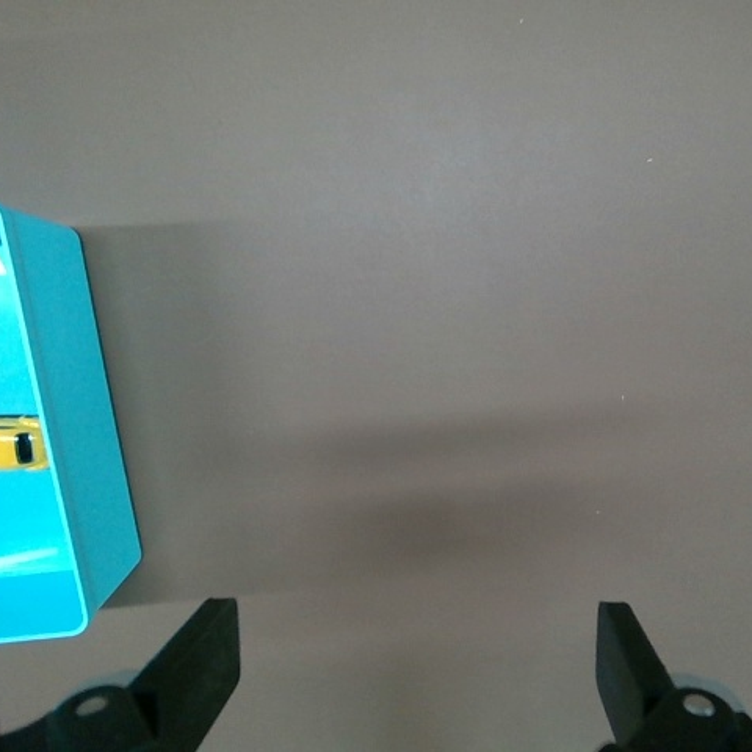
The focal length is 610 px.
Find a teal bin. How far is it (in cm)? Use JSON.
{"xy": [44, 533], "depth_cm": 54.5}
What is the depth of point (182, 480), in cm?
54.1
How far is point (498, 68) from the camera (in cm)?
48.5
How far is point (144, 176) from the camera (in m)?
0.496
